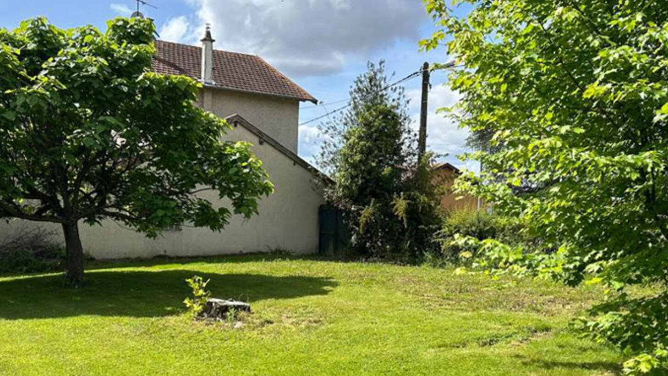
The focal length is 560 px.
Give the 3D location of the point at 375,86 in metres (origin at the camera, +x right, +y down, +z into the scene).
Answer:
(1.31, -3.27, 18.25)

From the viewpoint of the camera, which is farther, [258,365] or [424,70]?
[424,70]

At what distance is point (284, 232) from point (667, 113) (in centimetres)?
1668

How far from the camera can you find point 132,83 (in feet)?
32.4

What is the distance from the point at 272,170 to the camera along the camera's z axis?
19.3 m

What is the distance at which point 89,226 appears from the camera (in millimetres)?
15732

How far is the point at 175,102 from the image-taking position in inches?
413

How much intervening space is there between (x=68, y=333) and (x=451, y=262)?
11189 mm

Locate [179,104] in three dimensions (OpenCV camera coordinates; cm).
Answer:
(-297, -159, 1054)

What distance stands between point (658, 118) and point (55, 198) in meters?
10.5

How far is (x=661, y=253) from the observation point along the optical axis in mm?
3806

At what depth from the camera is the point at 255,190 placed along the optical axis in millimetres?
11376

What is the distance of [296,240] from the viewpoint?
19780 mm

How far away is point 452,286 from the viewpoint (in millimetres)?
11615

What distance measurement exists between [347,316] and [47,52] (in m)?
7.36

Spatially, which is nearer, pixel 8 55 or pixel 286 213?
pixel 8 55

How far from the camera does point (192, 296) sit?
9.82 meters

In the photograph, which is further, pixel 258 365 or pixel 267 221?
pixel 267 221

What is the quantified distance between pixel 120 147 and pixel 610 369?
8632 mm

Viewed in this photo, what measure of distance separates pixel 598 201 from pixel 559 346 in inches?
113

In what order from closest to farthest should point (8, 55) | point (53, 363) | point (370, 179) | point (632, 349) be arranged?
point (632, 349), point (53, 363), point (8, 55), point (370, 179)

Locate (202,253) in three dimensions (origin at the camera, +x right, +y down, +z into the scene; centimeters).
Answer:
(-431, 216, 1799)

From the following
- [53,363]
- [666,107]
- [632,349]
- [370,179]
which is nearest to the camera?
[666,107]
